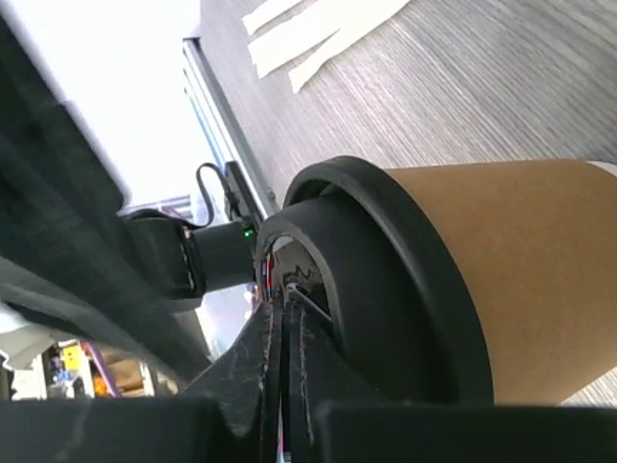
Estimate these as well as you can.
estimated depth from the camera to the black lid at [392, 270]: 4.6 inches.
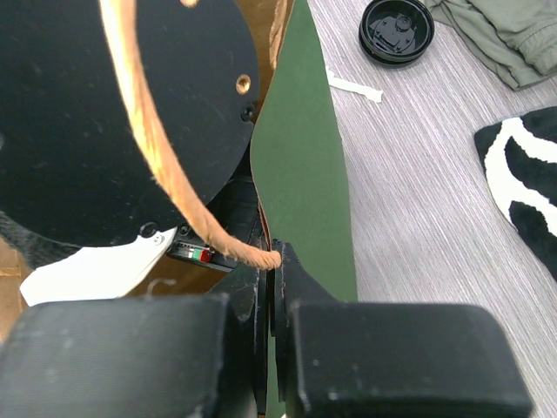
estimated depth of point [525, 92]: 16.4 inches.
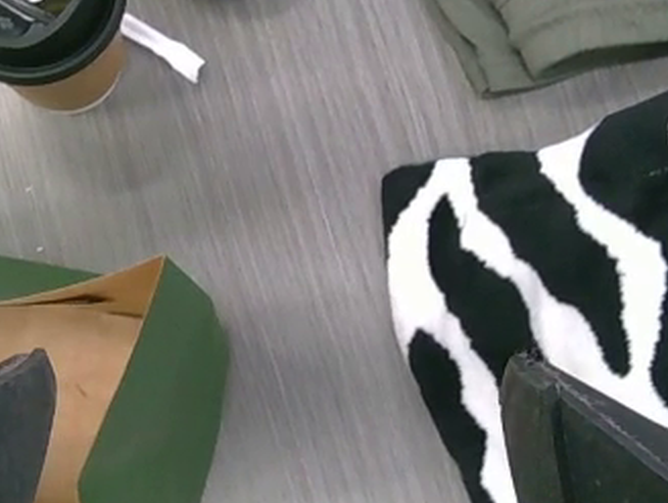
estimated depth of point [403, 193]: 17.9 inches.
